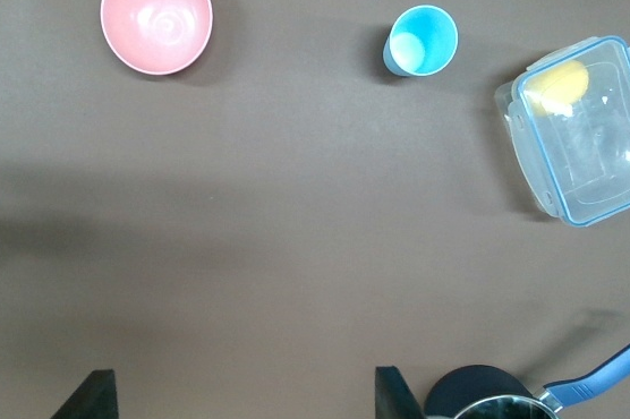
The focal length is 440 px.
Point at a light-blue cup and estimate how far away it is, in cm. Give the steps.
Pixel: (422, 44)
Opposite edges: (420, 6), (420, 75)
Size in the image = 75 - 6 = 69 px
Real size ≈ 8.1 cm
Depth = focal length × real size / size in the image = 440 × 8.1 / 69 = 51.7 cm
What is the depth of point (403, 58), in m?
0.563
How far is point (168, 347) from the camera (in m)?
0.649
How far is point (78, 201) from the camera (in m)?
0.611
